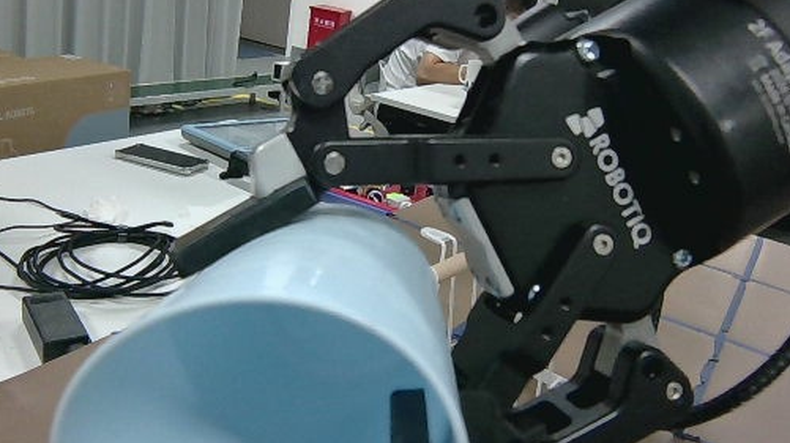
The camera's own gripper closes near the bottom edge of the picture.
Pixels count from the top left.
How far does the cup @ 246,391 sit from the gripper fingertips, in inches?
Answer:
Around 2.3 inches
